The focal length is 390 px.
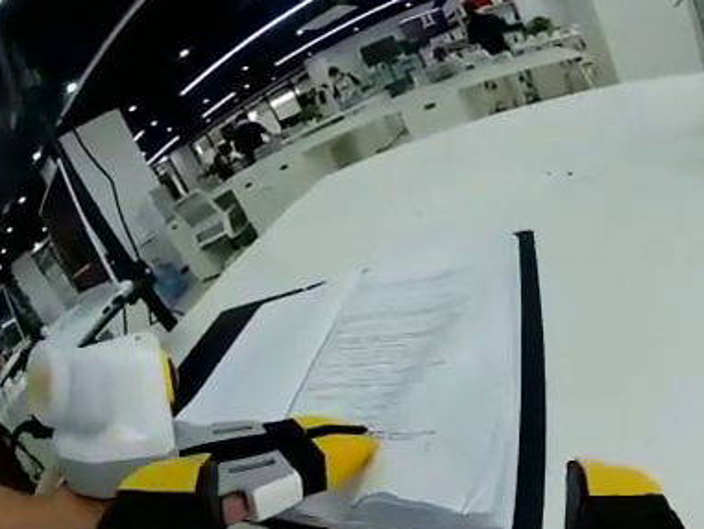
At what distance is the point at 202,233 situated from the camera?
330.1 centimetres

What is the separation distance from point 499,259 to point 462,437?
0.196 metres

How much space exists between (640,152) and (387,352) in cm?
44.4

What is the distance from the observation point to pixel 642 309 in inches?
8.67

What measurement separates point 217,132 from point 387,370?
19.486 ft

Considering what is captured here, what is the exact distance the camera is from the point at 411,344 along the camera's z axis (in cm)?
30.5

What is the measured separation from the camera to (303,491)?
0.184 meters

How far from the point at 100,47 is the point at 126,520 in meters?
4.078

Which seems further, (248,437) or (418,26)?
(418,26)

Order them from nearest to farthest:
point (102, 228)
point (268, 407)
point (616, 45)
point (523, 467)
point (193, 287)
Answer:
point (523, 467)
point (268, 407)
point (102, 228)
point (616, 45)
point (193, 287)

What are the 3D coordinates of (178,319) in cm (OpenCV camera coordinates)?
(-38.6, 11.4, 79.9)

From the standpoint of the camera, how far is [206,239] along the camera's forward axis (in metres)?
3.286

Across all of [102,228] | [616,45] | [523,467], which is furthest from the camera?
[616,45]

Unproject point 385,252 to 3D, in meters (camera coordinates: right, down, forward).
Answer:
(0.043, -0.016, 0.510)

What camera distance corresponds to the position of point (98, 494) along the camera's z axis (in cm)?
12.9

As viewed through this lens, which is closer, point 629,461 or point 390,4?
point 629,461

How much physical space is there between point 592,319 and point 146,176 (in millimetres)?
4936

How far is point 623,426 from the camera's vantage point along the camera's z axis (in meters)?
0.163

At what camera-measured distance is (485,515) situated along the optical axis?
0.155m

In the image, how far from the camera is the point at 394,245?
1.707 ft

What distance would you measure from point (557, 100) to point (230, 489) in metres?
1.051

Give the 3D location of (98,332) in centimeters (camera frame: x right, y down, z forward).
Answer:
(-41.1, 9.8, 52.8)

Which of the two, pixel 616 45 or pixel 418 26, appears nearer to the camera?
pixel 616 45
